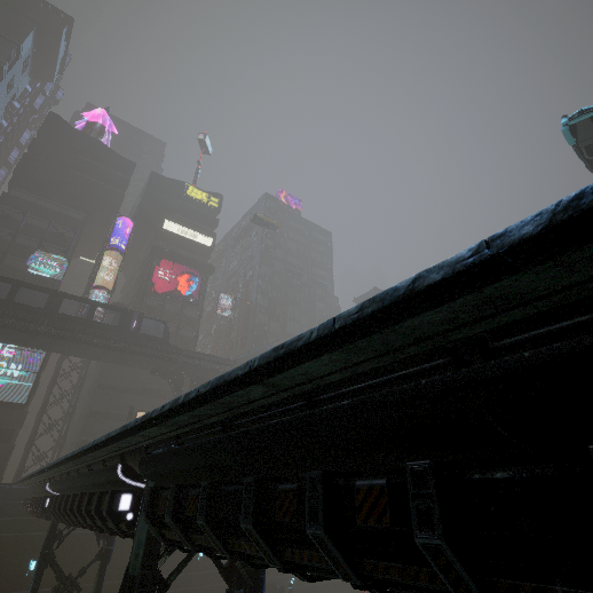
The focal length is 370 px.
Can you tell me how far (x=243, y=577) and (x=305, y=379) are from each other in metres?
8.29

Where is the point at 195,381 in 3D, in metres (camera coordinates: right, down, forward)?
(-11.11, 9.30, 41.86)

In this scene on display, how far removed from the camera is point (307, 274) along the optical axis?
70.6 meters

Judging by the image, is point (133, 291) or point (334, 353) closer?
point (334, 353)

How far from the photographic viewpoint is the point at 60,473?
18.6m

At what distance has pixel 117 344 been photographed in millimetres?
35811

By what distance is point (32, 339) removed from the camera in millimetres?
33776

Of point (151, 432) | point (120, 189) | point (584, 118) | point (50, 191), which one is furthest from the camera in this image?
point (120, 189)

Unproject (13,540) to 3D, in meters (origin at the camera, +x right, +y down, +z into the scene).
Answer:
(-19.05, 16.40, 26.73)

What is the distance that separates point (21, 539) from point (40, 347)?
50.7 ft

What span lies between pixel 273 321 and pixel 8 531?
1569 inches

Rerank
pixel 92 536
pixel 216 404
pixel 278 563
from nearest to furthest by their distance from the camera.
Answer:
pixel 278 563 → pixel 216 404 → pixel 92 536

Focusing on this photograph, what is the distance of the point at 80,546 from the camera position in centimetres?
2877

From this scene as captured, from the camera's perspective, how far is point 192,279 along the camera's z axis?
52.7m

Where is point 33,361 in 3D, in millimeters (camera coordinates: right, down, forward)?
(-27040, 6520, 39844)

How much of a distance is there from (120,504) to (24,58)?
79.8 metres

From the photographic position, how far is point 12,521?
27.0 metres

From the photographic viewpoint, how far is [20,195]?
4644 centimetres

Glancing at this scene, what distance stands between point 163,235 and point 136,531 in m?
51.6

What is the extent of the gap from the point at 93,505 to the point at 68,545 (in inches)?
907

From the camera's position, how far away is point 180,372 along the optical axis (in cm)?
4135

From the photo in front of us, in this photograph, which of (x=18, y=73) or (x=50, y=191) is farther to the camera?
(x=18, y=73)
